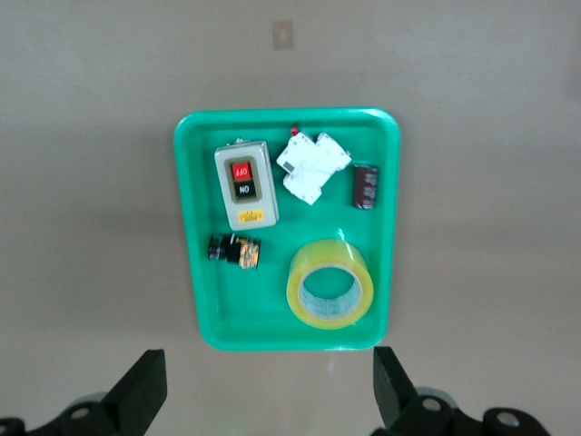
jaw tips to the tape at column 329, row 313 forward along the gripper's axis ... 30.1 cm
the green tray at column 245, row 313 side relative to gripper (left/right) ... left
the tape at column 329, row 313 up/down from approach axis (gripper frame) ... down 8.8 cm
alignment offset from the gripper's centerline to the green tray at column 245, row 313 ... left 6.1 cm and down 10.4 cm
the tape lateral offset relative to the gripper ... right 5.9 cm
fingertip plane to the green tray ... 34.7 cm
